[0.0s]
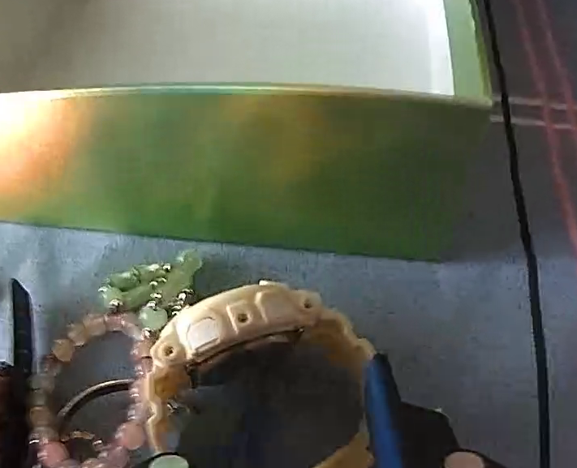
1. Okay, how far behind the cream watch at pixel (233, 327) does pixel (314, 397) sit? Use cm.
2.7 centimeters
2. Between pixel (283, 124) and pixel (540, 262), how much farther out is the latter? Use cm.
3.8 centimeters
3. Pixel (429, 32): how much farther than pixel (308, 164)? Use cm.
10.3 centimeters
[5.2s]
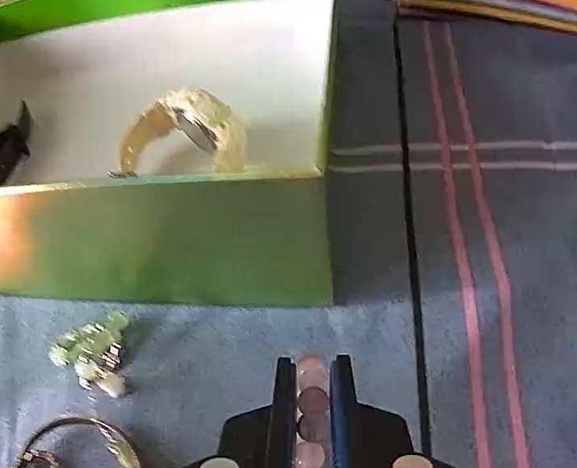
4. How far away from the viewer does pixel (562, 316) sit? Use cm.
17.8 centimeters
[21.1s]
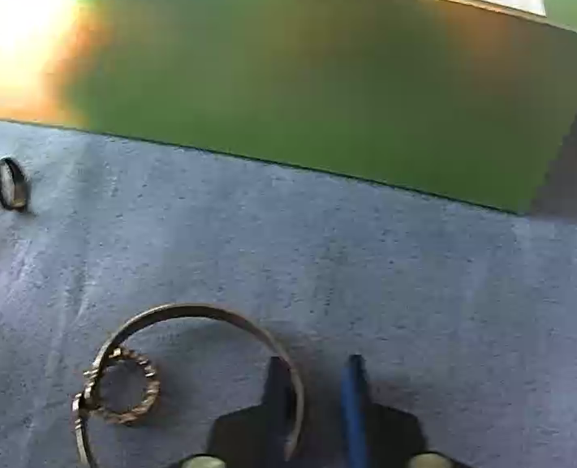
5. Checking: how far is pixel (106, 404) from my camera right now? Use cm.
12.9 centimeters
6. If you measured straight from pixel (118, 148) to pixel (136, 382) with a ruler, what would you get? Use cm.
9.0 centimeters
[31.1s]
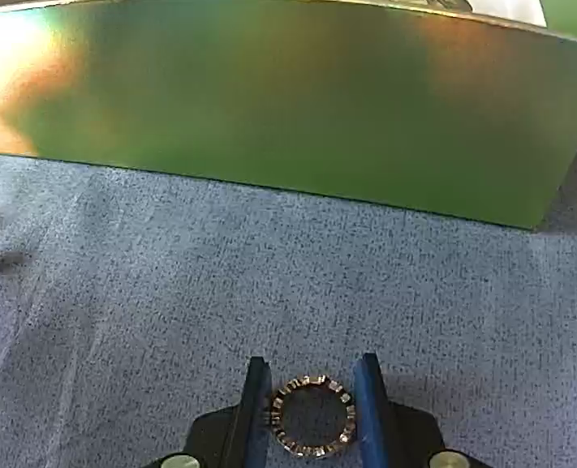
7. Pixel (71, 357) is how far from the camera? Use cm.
13.9 centimeters
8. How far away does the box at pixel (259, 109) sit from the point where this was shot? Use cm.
13.9 centimeters
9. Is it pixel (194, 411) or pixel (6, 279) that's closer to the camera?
pixel (194, 411)
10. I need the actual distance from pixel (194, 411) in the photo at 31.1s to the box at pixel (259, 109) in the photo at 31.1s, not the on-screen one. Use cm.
8.6 centimeters
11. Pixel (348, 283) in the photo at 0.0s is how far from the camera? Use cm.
17.1 centimeters
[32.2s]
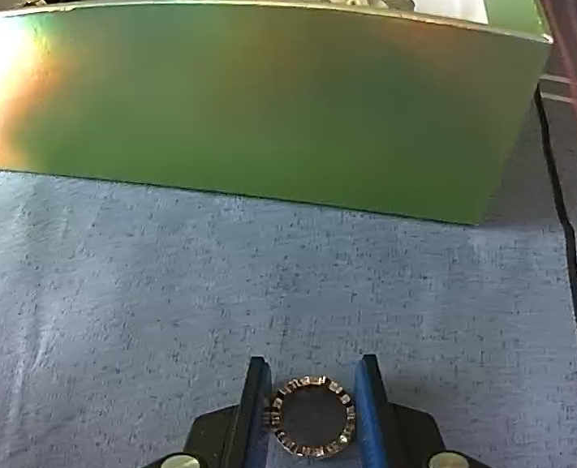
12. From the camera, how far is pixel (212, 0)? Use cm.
10.6 centimeters
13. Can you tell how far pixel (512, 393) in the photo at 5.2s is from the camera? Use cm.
16.3 centimeters
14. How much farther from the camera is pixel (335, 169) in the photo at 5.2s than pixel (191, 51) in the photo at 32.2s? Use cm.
13.1 centimeters
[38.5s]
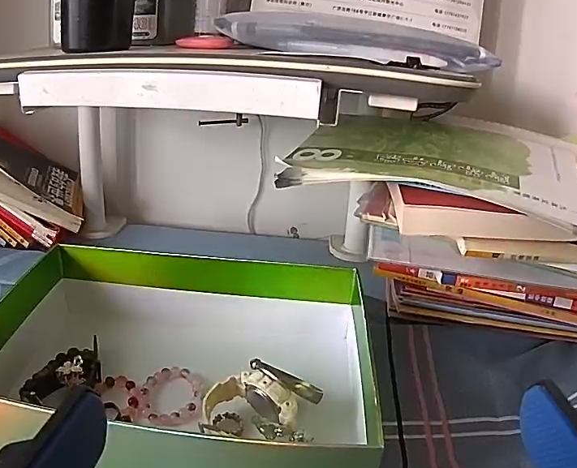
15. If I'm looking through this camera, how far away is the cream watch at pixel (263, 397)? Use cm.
32.7 centimeters
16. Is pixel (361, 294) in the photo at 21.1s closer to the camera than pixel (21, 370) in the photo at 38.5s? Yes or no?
yes
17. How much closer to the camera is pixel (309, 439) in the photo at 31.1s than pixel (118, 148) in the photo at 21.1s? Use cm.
5.9 centimeters
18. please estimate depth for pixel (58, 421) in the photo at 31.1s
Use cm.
12.8 centimeters
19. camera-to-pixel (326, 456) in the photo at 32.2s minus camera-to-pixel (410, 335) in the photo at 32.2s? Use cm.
-2.0 centimeters
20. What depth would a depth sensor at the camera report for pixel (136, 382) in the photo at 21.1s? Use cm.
13.2 centimeters
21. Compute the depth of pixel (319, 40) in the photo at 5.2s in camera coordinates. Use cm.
31.3 centimeters
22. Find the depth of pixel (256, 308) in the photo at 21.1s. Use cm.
14.3 centimeters
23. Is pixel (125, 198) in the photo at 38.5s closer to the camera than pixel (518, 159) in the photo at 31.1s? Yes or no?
no
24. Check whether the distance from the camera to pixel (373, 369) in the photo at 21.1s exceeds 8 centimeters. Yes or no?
yes
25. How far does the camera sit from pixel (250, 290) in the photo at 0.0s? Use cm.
12.8 centimeters
